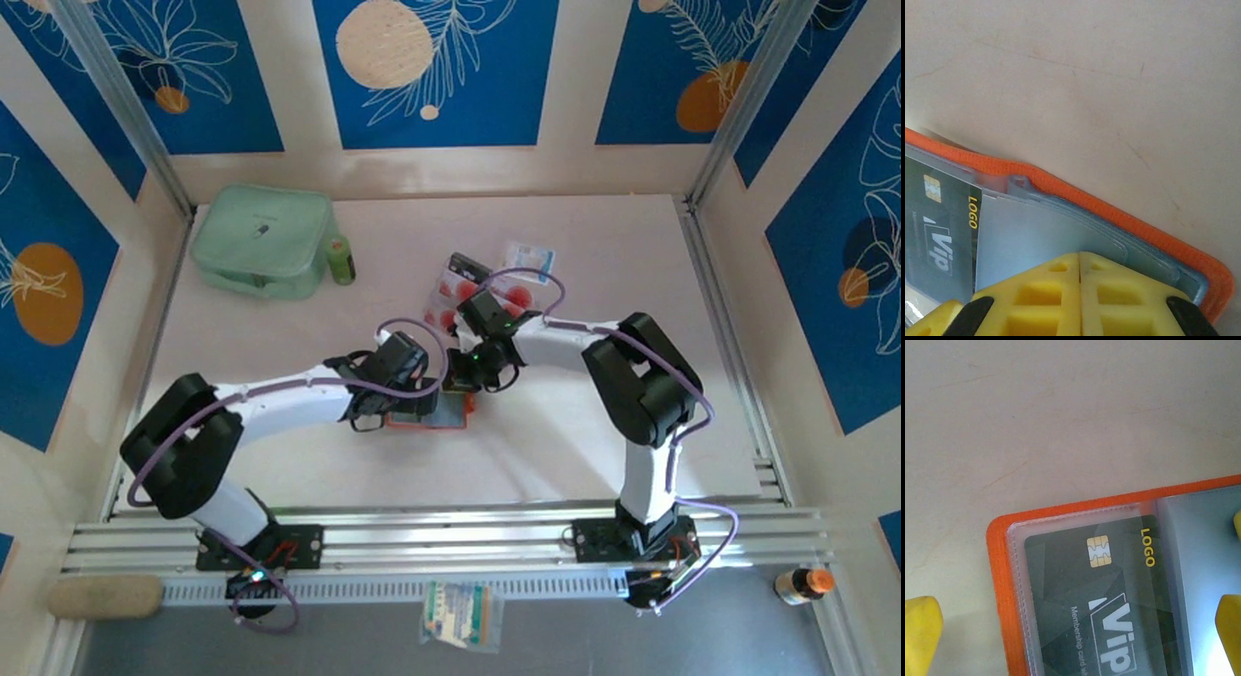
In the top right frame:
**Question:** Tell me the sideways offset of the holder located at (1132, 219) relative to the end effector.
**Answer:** 0.6 inches to the right

